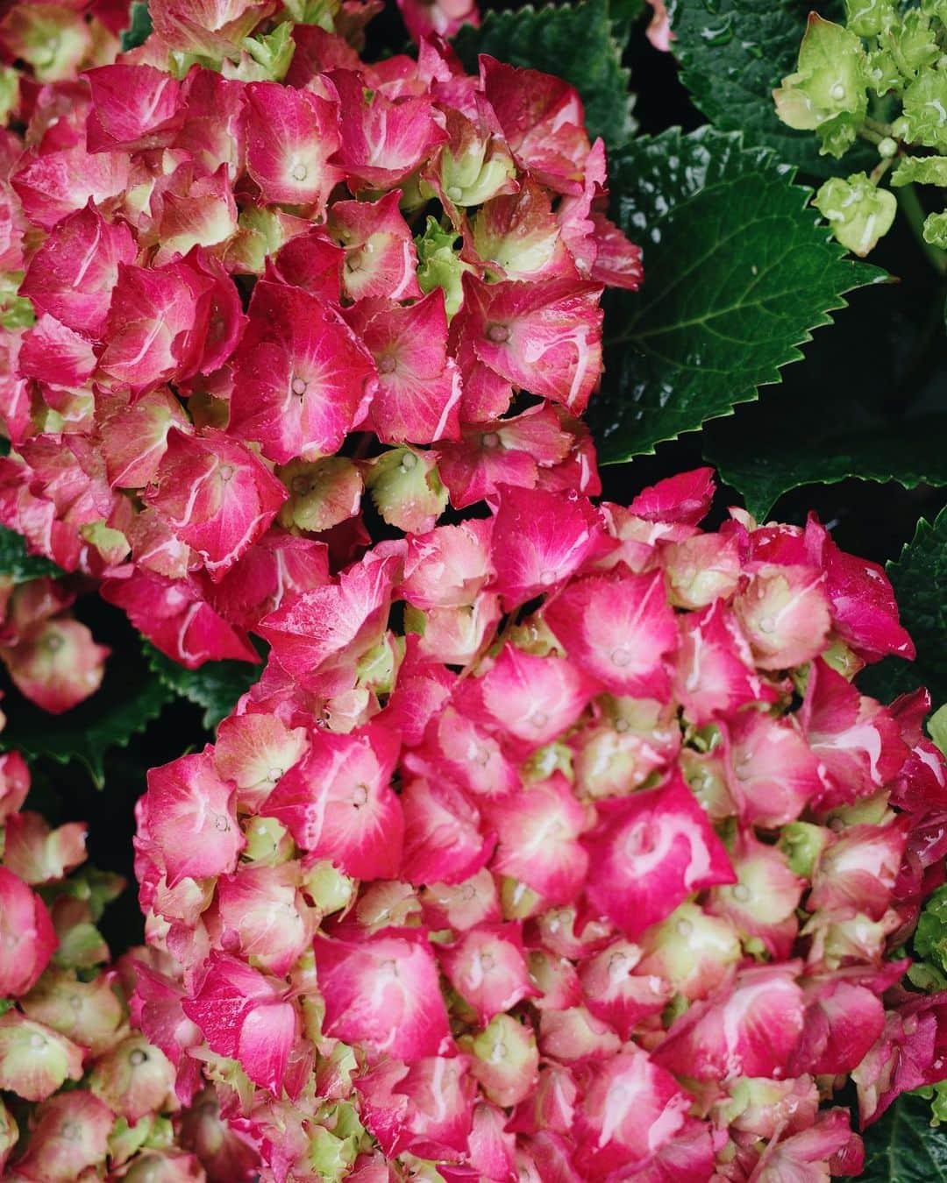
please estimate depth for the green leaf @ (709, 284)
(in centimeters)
46.1 cm

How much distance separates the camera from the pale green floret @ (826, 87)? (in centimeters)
41.6 cm

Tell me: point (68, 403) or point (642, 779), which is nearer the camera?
Point (642, 779)

